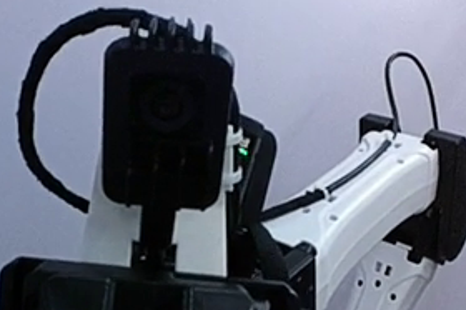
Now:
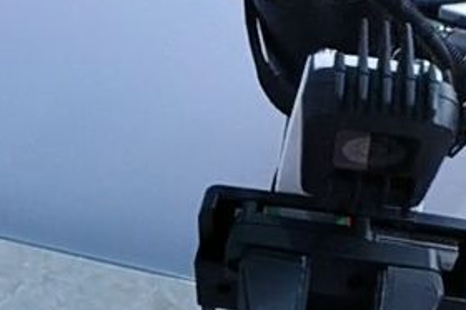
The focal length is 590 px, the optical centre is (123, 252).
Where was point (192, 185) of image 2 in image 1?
out of view
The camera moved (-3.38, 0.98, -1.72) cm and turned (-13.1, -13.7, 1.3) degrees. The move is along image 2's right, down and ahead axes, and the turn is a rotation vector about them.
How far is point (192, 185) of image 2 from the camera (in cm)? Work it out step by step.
Same point in image 1: out of view, so can't triangulate
Estimated depth: about 79.7 cm
